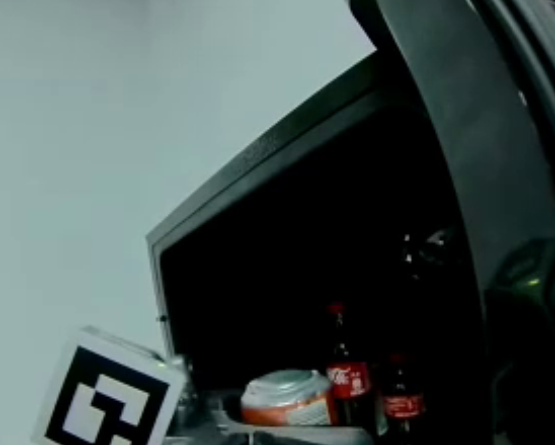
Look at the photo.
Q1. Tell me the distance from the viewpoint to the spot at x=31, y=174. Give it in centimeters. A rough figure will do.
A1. approximately 78 cm

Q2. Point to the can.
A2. x=284, y=399

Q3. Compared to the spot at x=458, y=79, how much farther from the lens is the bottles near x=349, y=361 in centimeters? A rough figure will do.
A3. approximately 29 cm

